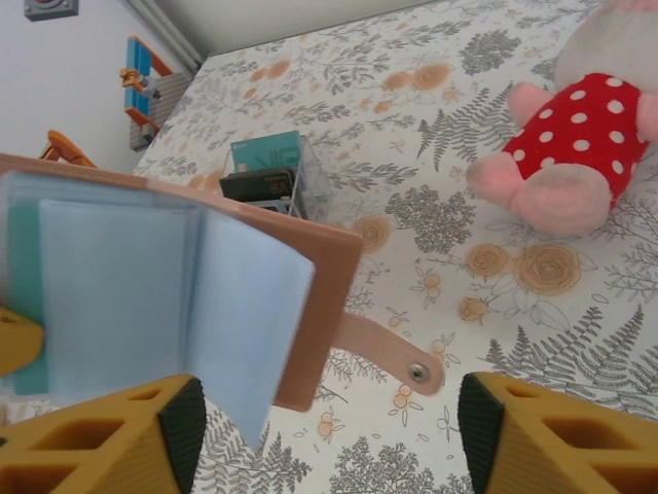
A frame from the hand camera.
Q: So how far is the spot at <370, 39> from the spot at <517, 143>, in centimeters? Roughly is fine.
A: 33
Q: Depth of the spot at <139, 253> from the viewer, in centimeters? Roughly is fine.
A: 17
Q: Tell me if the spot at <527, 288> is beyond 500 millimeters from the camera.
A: No.
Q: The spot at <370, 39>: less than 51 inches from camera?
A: Yes.
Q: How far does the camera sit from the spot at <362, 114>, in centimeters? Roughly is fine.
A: 45
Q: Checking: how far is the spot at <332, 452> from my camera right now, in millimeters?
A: 285
